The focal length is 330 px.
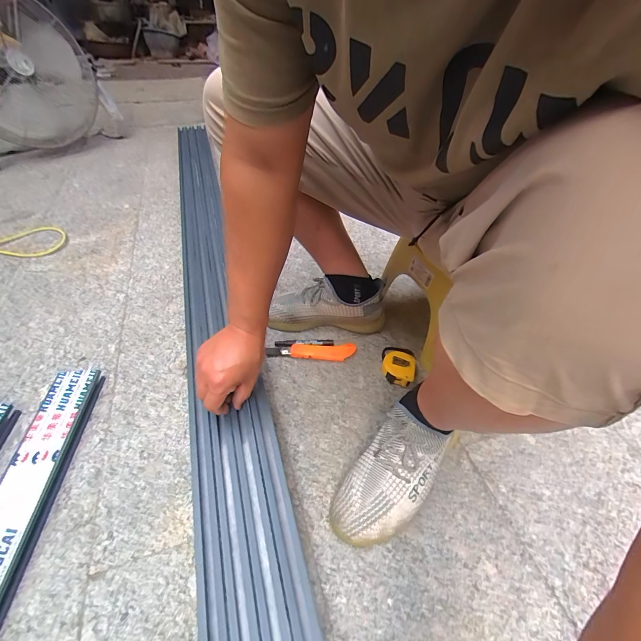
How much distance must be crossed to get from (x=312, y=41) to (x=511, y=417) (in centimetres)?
35.6

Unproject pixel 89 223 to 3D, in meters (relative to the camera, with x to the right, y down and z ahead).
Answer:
(-0.775, -0.326, 1.095)

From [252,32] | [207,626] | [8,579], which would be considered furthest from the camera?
[8,579]

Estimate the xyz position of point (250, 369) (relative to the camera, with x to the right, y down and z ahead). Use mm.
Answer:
(-109, 75, 501)

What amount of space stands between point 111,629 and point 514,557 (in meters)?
0.547

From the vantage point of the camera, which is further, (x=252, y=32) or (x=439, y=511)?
(x=439, y=511)

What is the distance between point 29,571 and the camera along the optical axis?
447 millimetres

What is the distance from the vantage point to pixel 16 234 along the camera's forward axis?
1049 millimetres

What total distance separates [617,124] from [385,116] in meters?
0.175

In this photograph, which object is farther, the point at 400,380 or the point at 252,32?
the point at 400,380

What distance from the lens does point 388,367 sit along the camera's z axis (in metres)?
0.662

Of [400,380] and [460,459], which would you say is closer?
[460,459]

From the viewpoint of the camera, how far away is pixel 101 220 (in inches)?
44.10

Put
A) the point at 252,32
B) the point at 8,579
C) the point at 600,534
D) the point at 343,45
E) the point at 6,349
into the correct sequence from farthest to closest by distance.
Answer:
1. the point at 6,349
2. the point at 600,534
3. the point at 8,579
4. the point at 252,32
5. the point at 343,45

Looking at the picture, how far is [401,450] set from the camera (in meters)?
0.477

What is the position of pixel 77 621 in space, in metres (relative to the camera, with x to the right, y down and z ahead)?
(-0.309, 0.382, 0.413)

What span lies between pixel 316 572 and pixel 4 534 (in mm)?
433

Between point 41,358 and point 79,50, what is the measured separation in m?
1.724

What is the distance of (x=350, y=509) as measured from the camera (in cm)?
46.6

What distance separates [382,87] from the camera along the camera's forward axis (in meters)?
0.239

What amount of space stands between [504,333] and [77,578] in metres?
0.613

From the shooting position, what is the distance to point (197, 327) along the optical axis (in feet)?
2.242

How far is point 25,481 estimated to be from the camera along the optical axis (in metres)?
0.501
